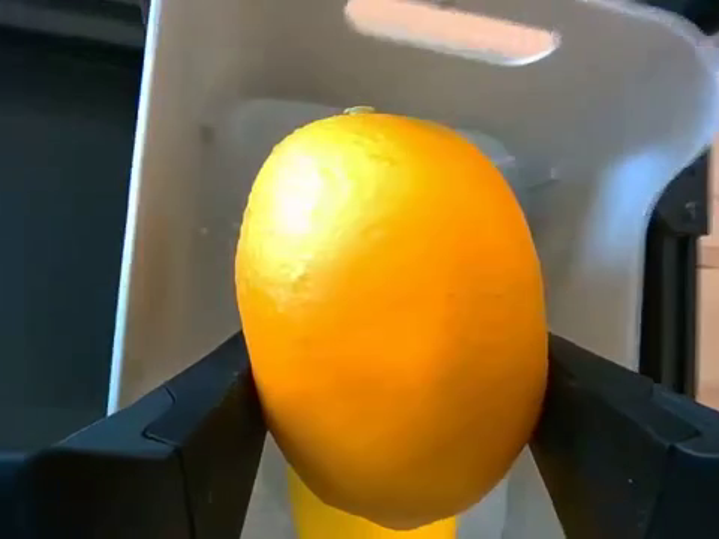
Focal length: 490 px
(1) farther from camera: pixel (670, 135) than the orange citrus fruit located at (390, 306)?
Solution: yes
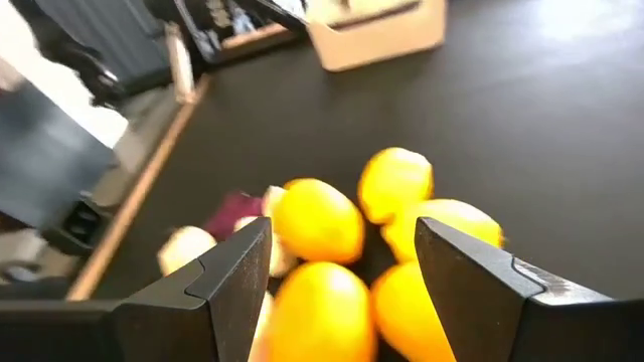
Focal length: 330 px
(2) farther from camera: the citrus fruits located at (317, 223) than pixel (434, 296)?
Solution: yes
